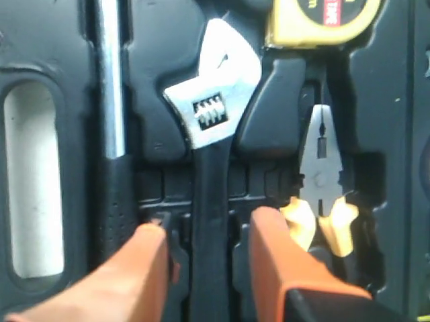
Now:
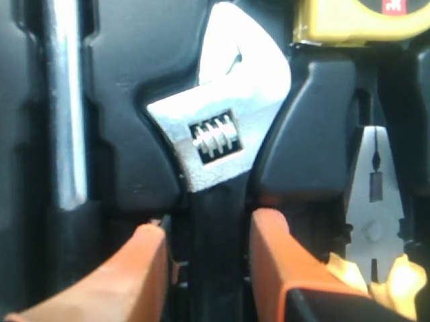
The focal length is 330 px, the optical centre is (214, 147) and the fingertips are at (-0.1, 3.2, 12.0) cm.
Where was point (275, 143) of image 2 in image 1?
[250, 116]
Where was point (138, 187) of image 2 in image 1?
[157, 145]
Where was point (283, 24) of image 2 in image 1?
[258, 33]
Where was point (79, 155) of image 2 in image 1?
[119, 122]
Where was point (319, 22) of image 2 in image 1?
[280, 32]
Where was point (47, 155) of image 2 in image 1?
[98, 122]
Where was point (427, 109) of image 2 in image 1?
[356, 92]
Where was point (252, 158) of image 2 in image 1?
[235, 126]
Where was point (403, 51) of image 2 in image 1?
[340, 51]
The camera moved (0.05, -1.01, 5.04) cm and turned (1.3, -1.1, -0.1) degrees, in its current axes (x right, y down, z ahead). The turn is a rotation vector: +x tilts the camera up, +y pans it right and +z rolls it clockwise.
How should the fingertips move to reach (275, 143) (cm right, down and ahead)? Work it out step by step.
Match in image 1: (250, 116)
Lens distortion: small
Corrected for the turn = (250, 116) rotated by (-1.3, 1.1, 0.1) degrees = (256, 124)
Disparity in x = 256 - 275 = -19 px
Pixels from centre = 256 - 214 = 42 px
Depth = (focal length * move right - pixels from centre * move ahead) / disparity = (330 * 0.05 - 42 * 5.04) / (-19) = (16.5 - 211.68) / (-19) = -195.18 / (-19) = 10.3 cm
Right of the camera = (x - centre x) * depth / focal length = (275 - 214) * 10.3 / 330 = 1.9 cm
Down from the camera = (y - centre y) * depth / focal length = (143 - 147) * 10.3 / 330 = -0.1 cm
Offset = (right, down, depth) - fingertips = (1.9, -0.1, 10.3) - (-0.1, 3.2, 12.0) = (2.0, -3.3, -1.7) cm
Would closing now pinch that exact spot? no
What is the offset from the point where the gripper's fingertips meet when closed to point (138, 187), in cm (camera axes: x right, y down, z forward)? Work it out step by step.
Match in image 1: (157, 145)
Lens distortion: small
Corrected for the turn = (157, 145) rotated by (-1.3, 1.1, 0.1) degrees = (163, 152)
Disparity in y = 152 - 187 = -35 px
Pixels from centre = 152 - 147 = 5 px
Depth = (focal length * move down - pixels from centre * move ahead) / disparity = (330 * (-1.01) - 5 * 5.04) / (-35) = (-333.3 - 25.2) / (-35) = -358.5 / (-35) = 10.2 cm
Right of the camera = (x - centre x) * depth / focal length = (138 - 214) * 10.2 / 330 = -2.3 cm
Down from the camera = (y - centre y) * depth / focal length = (187 - 147) * 10.2 / 330 = 1.2 cm
Offset = (right, down, depth) - fingertips = (-2.3, 1.2, 10.2) - (-0.1, 3.2, 12.0) = (-2.2, -2.0, -1.8) cm
Would closing now pinch that exact spot? no
